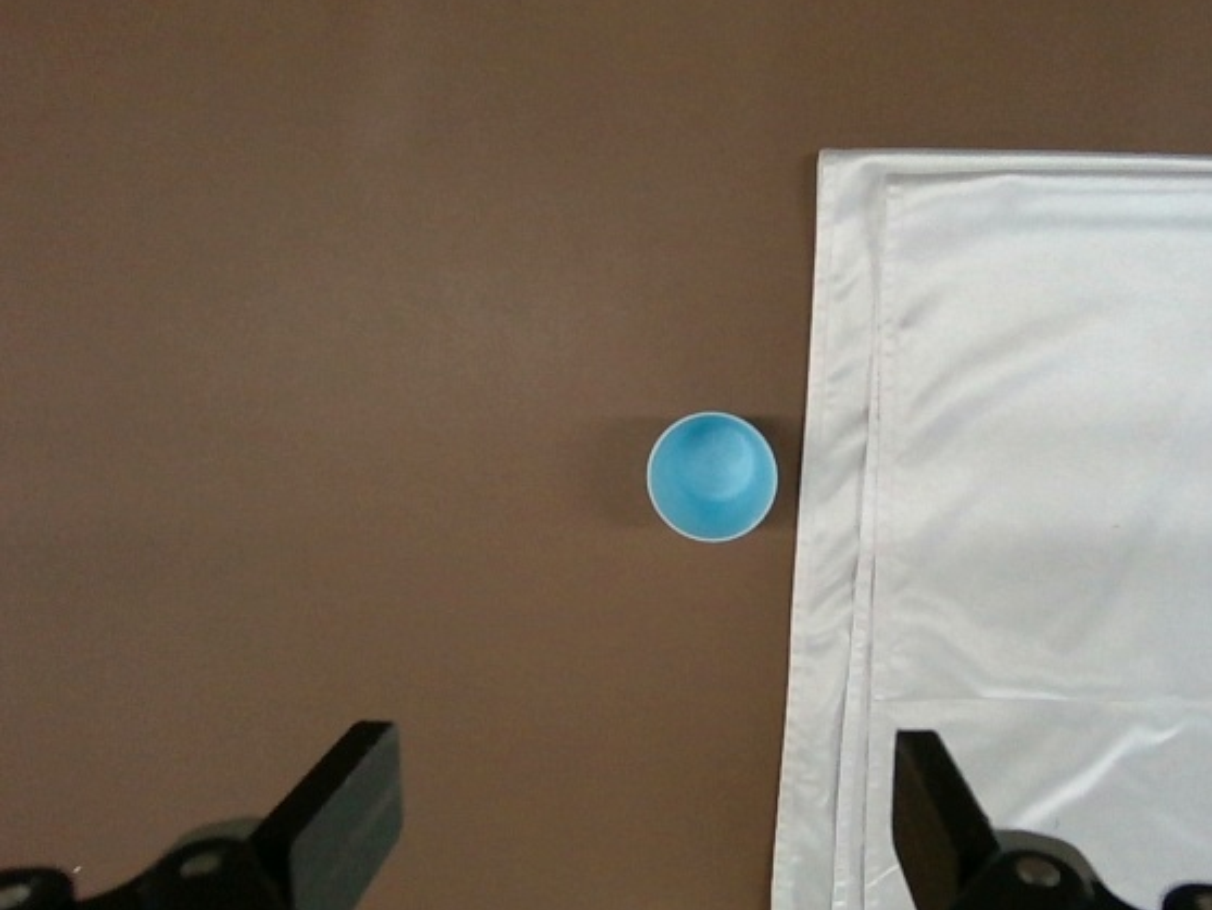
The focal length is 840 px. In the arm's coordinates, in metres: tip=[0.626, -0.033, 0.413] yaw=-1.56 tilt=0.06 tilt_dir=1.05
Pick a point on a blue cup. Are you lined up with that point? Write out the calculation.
Blue cup: at (711, 468)
Going straight down, the gripper lands at: (718, 512)
Offset right in the image ≈ -0.005 m
Offset up in the image ≈ 0.028 m
Image right, in the arm's axes = (cos(yaw), sin(yaw)) = (cos(-1.56), sin(-1.56)) = (0.011, -1.000)
Image up, in the arm's axes = (-sin(yaw), cos(yaw)) = (1.000, 0.011)
Move = offset right · image right + offset up · image up = -0.005 · (0.011, -1.000) + 0.028 · (1.000, 0.011) = (0.028, 0.005) m
Goal = tip + move = (0.626, -0.033) + (0.028, 0.005) = (0.654, -0.028) m
Distance to move = √(0.028² + 0.005²) = 0.028 m
Lined up (within 0.02 m)? 0.028 ≥ 0.02, so no
